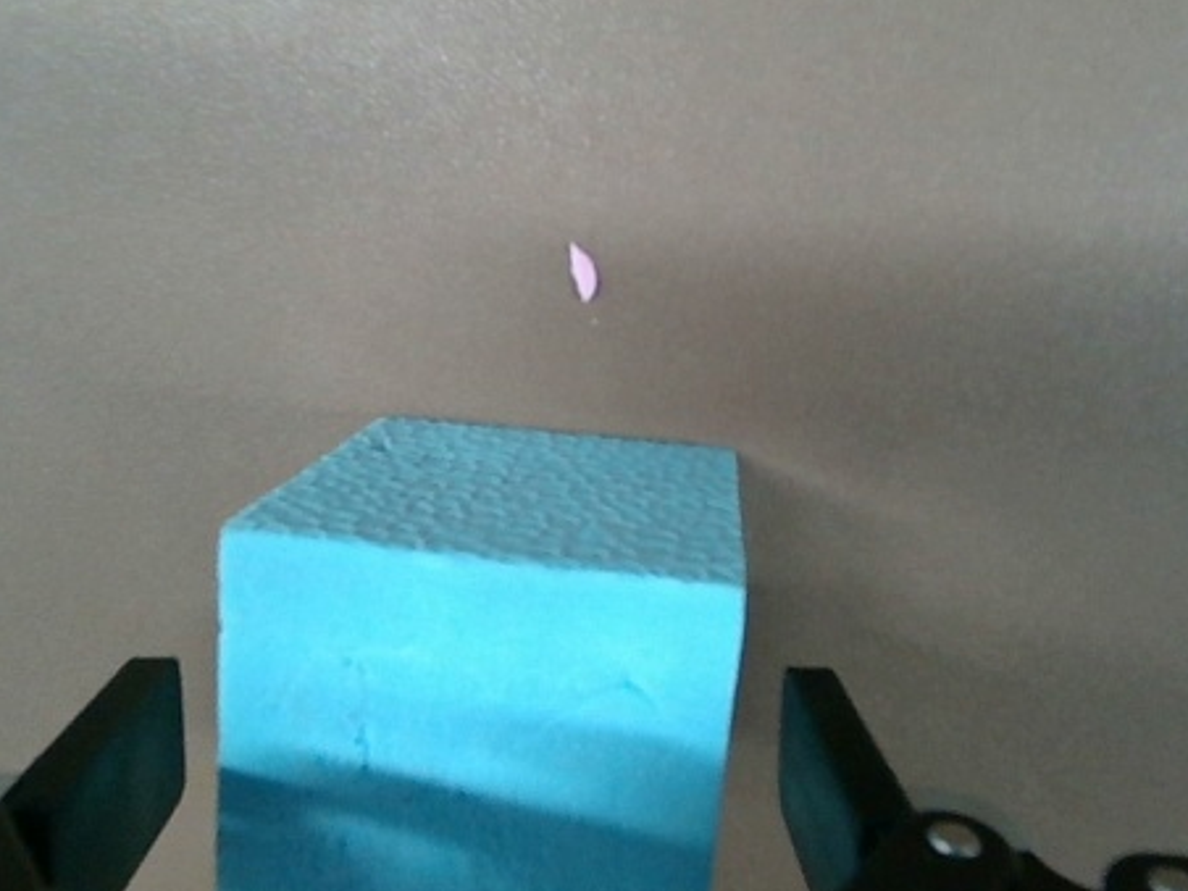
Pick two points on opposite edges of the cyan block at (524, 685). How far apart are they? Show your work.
Real span ≈ 5.8 cm
Edges: (223, 683), (735, 688)
Span in pixels = √((735 - 223)² + (688 - 683)²) = 512 px
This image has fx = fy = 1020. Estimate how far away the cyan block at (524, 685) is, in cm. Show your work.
Distance = focal length × real span / span in pixels = 1020 × 5.8 / 512 = 11.6 cm
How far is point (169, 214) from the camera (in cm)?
17.2
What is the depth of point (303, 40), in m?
0.164
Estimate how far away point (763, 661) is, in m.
0.168
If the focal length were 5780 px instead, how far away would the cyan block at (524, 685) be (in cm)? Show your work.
Distance = focal length × real span / span in pixels = 5780 × 5.8 / 512 = 65.5 cm
